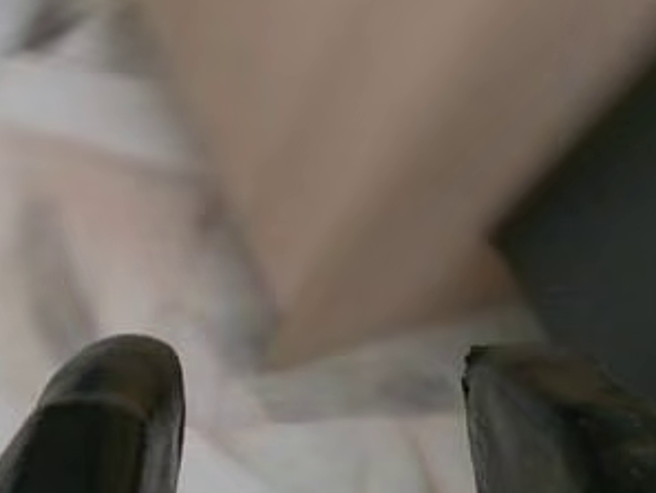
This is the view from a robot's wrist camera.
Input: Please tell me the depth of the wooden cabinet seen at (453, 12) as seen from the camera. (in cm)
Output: 56.8
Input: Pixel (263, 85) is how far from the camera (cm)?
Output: 80.7
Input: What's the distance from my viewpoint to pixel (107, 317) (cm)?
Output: 90.0
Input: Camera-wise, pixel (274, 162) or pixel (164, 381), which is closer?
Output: pixel (164, 381)
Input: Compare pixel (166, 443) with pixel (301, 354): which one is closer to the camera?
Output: pixel (166, 443)
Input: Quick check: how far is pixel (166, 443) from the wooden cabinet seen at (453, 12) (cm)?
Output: 51.9
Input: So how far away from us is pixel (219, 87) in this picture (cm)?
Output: 87.9
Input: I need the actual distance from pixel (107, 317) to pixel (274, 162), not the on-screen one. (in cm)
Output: 24.5
